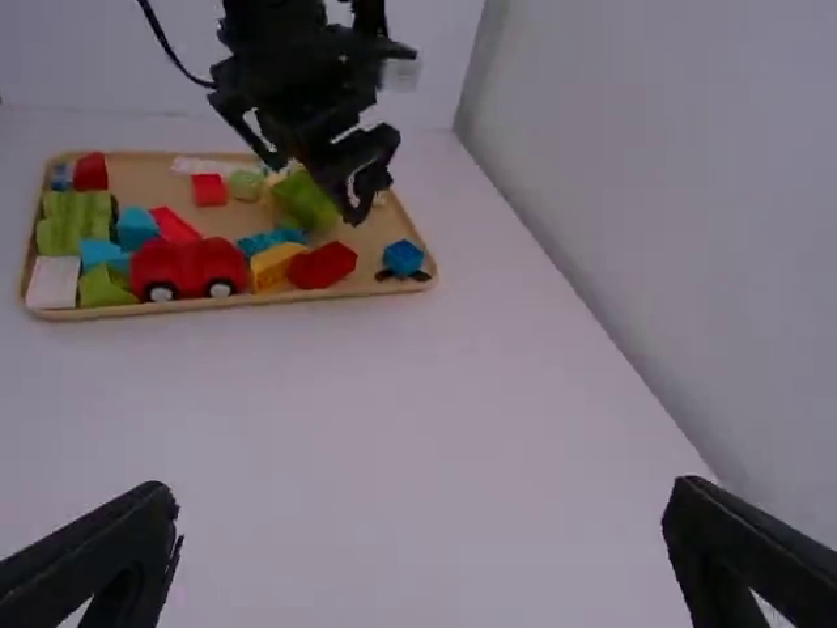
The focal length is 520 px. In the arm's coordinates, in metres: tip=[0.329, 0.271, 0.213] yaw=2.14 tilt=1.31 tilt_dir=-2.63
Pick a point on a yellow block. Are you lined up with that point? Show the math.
Yellow block: at (268, 264)
Spot straight below the gripper: below the image
Gap right in the image ≈ -0.098 m
Gap up in the image ≈ 0.338 m
Image right, in the arm's axes = (cos(yaw), sin(yaw)) = (cos(2.14), sin(2.14)) = (-0.539, 0.842)
Image up, in the arm's axes = (-sin(yaw), cos(yaw)) = (-0.842, -0.539)
Move = gap right × image right + gap up × image up = -0.098 × (-0.539, 0.842) + 0.338 × (-0.842, -0.539) = (-0.232, -0.265) m
Goal = tip + move = (0.329, 0.271) + (-0.232, -0.265) = (0.097, 0.006) m
Distance to move = √((-0.232)² + (-0.265)²) = 0.352 m
Lined up (within 0.02 m)? 0.352 ≥ 0.02, so no
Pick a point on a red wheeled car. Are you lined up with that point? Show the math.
Red wheeled car: at (207, 267)
Spot straight below the gripper: below the image
Gap right in the image ≈ -0.147 m
Gap up in the image ≈ 0.321 m
Image right, in the arm's axes = (cos(yaw), sin(yaw)) = (cos(2.14), sin(2.14)) = (-0.539, 0.842)
Image up, in the arm's axes = (-sin(yaw), cos(yaw)) = (-0.842, -0.539)
Move = gap right × image right + gap up × image up = -0.147 × (-0.539, 0.842) + 0.321 × (-0.842, -0.539) = (-0.191, -0.297) m
Goal = tip + move = (0.329, 0.271) + (-0.191, -0.297) = (0.138, -0.026) m
Distance to move = √((-0.191)² + (-0.297)²) = 0.353 m
Lined up (within 0.02 m)? 0.353 ≥ 0.02, so no
